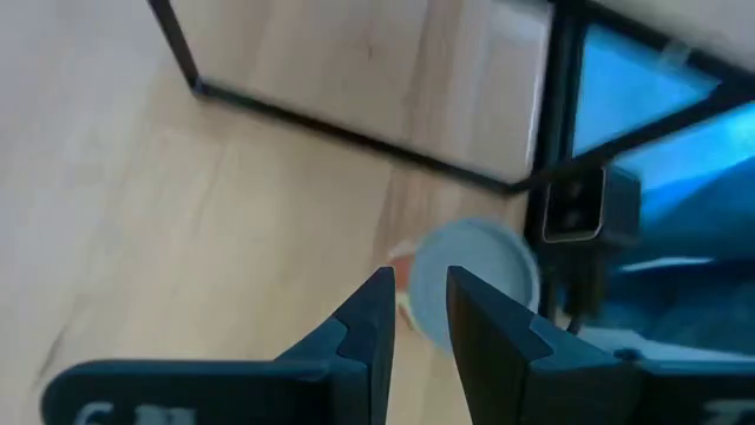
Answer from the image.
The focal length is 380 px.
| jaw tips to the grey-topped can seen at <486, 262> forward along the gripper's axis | 6 centimeters. |
